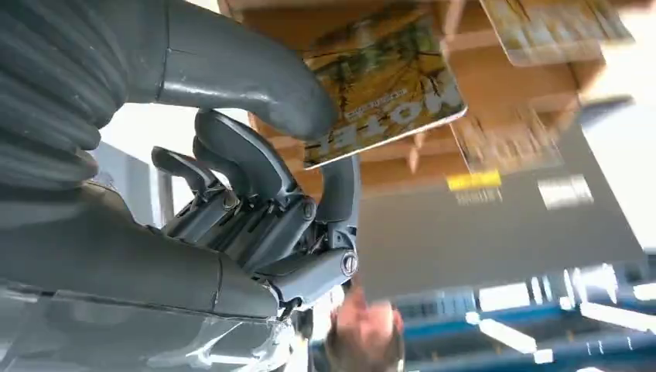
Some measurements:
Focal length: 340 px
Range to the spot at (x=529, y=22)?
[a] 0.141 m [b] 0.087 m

[a]

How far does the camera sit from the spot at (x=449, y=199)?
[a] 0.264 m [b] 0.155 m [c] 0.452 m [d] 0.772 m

[c]

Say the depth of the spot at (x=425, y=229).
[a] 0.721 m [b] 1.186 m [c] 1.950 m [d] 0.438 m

[d]

